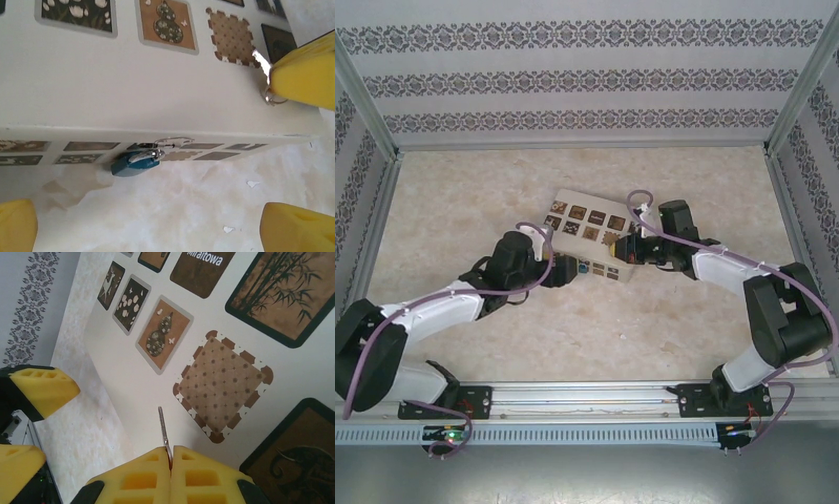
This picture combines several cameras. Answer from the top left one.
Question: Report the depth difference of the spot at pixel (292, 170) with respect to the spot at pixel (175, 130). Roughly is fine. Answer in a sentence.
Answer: The depth offset of the spot at pixel (292, 170) relative to the spot at pixel (175, 130) is 17 centimeters.

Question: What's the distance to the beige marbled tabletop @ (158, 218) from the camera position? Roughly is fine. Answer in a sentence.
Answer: Judging by eye, the beige marbled tabletop @ (158, 218) is 21 centimeters from the camera.

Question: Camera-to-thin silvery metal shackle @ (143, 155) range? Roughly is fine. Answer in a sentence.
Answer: The camera's distance to the thin silvery metal shackle @ (143, 155) comes out to 17 centimeters.

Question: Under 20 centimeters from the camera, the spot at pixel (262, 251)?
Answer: no

